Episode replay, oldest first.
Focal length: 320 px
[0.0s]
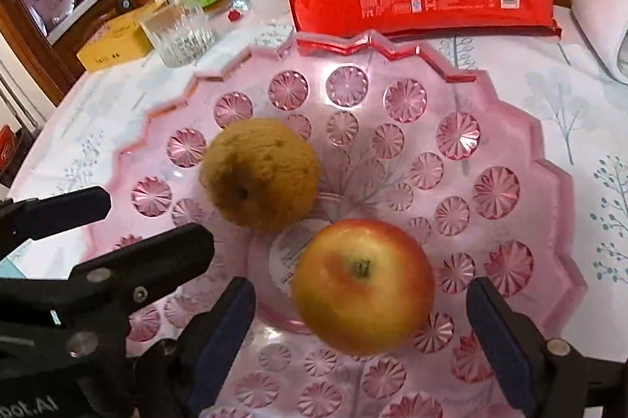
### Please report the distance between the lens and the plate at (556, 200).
133 millimeters, roughly.

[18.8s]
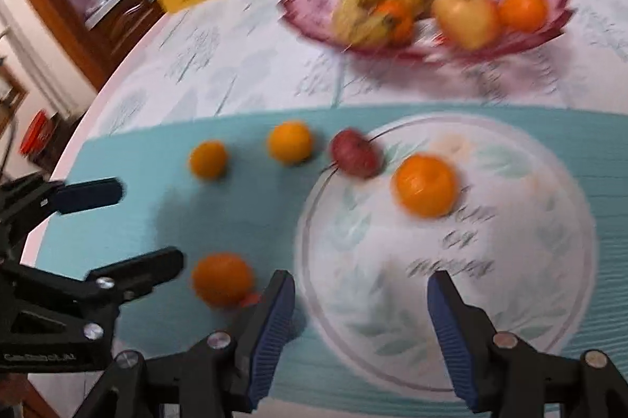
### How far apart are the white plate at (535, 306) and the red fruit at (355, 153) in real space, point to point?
Estimated: 150 millimeters.

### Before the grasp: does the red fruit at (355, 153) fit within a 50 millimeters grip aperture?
Yes.

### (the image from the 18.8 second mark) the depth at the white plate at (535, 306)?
Close to 166 millimeters.

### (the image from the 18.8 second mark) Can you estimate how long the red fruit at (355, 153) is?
I make the red fruit at (355, 153) about 39 millimeters.

